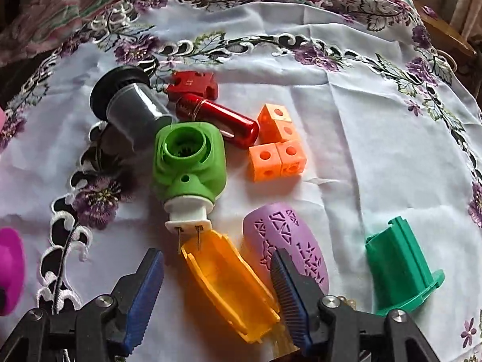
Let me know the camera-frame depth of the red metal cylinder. I'd say 7.3 inches.
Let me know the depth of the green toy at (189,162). I'd say 5.9 inches.
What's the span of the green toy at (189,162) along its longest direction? Approximately 2.8 inches.
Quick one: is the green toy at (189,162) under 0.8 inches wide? no
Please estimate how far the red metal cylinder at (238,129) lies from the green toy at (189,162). Estimated: 2.2 inches.
